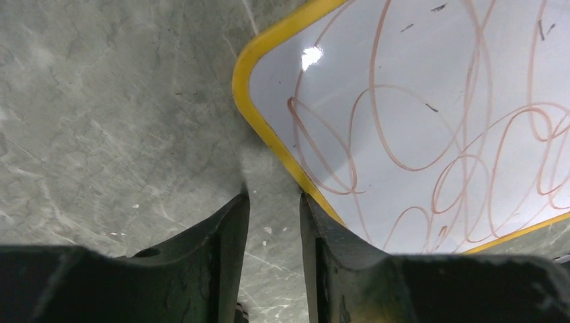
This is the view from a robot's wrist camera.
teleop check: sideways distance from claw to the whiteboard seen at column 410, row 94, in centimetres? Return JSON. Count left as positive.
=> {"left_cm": -5.9}
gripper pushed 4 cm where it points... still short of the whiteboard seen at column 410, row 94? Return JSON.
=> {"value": false}
